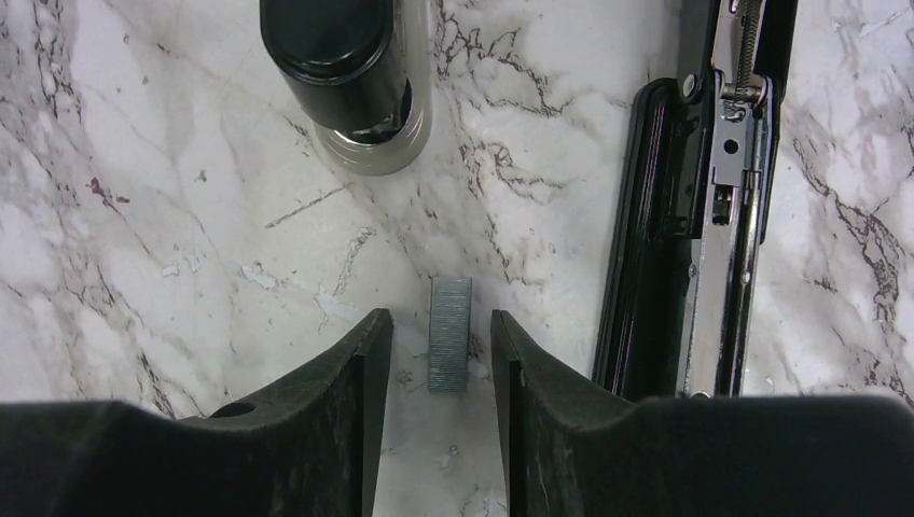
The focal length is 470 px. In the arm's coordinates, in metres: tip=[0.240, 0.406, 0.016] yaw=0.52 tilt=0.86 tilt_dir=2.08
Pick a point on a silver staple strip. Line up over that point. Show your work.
Silver staple strip: pixel (452, 290)
Spot straight below the gripper: (443, 319)
Gap right in the image: about 0.003 m
Gap up in the image: about 0.009 m
Image right, in the arm's axes = (cos(yaw), sin(yaw)) = (cos(0.52), sin(0.52)) = (0.868, 0.497)
Image up, in the arm's axes = (-sin(yaw), cos(yaw)) = (-0.497, 0.868)
Move = gap right * image right + gap up * image up = 0.003 * (0.868, 0.497) + 0.009 * (-0.497, 0.868) = (-0.002, 0.009) m
New position = tip + move = (0.240, 0.406) + (-0.002, 0.009) = (0.238, 0.415) m
Length of the move = sqrt((-0.002)^2 + 0.009^2) = 0.009 m
Lined up before moving (within 0.02 m)? 0.009 < 0.02, so yes
